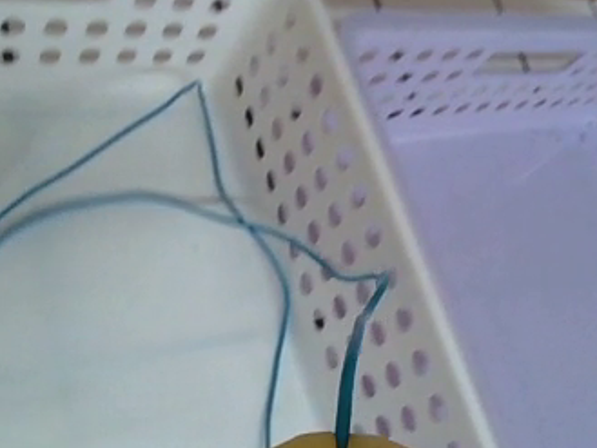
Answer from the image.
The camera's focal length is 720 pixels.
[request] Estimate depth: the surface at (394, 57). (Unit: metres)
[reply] about 0.291 metres
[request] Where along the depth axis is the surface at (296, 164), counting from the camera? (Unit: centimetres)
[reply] about 27.2 centimetres
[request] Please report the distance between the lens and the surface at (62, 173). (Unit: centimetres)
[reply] about 27.3 centimetres
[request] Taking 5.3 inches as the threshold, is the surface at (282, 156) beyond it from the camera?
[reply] yes
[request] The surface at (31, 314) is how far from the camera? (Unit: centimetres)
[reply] about 24.9 centimetres
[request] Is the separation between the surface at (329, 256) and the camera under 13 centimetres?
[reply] no
